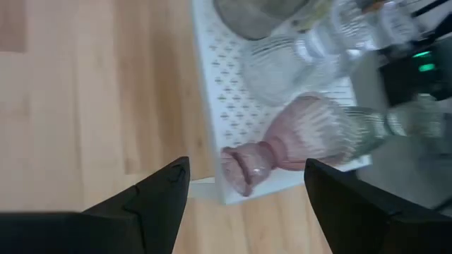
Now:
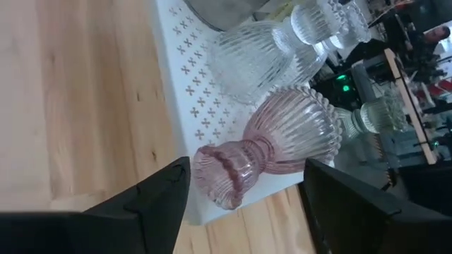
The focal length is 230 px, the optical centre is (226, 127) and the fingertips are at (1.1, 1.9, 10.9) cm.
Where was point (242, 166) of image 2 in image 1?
[254, 165]
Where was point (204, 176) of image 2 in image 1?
[229, 169]
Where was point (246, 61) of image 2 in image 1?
[272, 70]
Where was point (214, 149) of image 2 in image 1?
[232, 149]
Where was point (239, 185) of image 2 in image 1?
[249, 179]
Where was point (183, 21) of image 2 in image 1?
[219, 37]
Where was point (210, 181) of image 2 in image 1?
[234, 173]
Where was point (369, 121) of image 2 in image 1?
[400, 124]
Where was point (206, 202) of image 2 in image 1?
[230, 188]
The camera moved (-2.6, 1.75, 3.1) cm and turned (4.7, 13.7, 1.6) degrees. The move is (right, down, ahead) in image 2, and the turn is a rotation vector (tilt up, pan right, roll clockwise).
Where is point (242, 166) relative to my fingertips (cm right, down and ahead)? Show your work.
Same point in image 1: (254, 165)
Lens distortion: small
Corrected for the turn = (254, 165) rotated by (-4.7, -13.7, -1.6) degrees = (200, 185)
Shift in x = 200 - 242 = -42 px
Pixels from centre = 200 - 226 = -26 px
Depth = (focal length · move right - pixels from centre · move ahead) / shift = (230 · (-2.6) - (-26) · 3.1) / (-42) = (-598 - (-80.6)) / (-42) = -517.4 / (-42) = 12.3 cm
Right of the camera = (x - centre x) · depth / focal length = (242 - 226) · 12.3 / 230 = 0.9 cm
Down from the camera = (y - centre y) · depth / focal length = (166 - 127) · 12.3 / 230 = 2.1 cm
From the fingertips = (right, down, depth) - fingertips = (0.9, 2.1, 12.3) - (1.1, 1.9, 10.9) = (-0.2, 0.2, 1.4) cm
Between the fingers? maybe
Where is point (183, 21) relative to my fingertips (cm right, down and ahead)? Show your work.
Same point in image 1: (219, 37)
Lens distortion: small
Corrected for the turn = (219, 37) rotated by (-4.7, -13.7, -1.6) degrees = (161, 56)
Shift in y = 56 - 21 = 35 px
Pixels from centre = 56 - 127 = -71 px
Depth = (focal length · move down - pixels from centre · move ahead) / shift = (230 · 1.75 - (-71) · 3.1) / 35 = (402.5 - (-220.1)) / 35 = 622.6 / 35 = 17.8 cm
Right of the camera = (x - centre x) · depth / focal length = (183 - 226) · 17.8 / 230 = -3.3 cm
Down from the camera = (y - centre y) · depth / focal length = (21 - 127) · 17.8 / 230 = -8.2 cm
From the fingertips = (right, down, depth) - fingertips = (-3.3, -8.2, 17.8) - (1.1, 1.9, 10.9) = (-4.4, -10.1, 6.9) cm
Between the fingers? no
